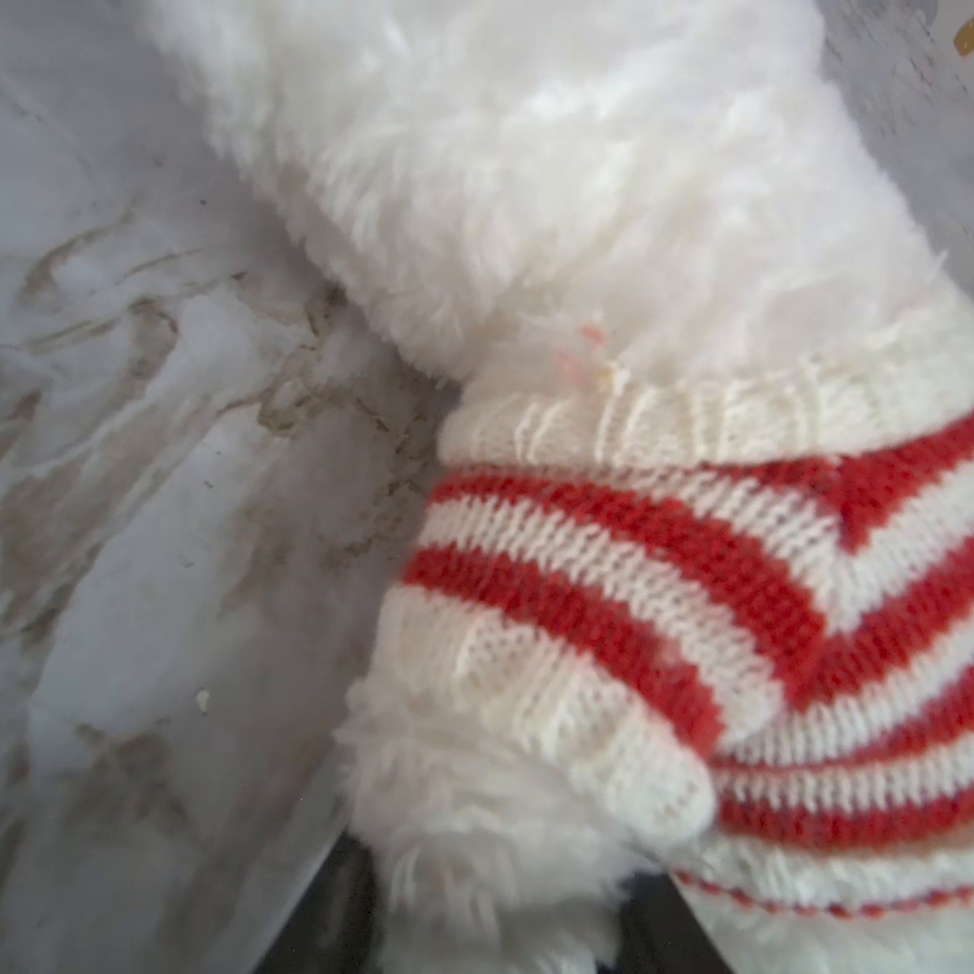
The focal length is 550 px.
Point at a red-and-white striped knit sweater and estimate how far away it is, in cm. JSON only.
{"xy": [744, 627], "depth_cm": 6.5}
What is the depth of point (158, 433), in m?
0.118
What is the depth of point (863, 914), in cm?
7.9
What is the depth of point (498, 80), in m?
0.072
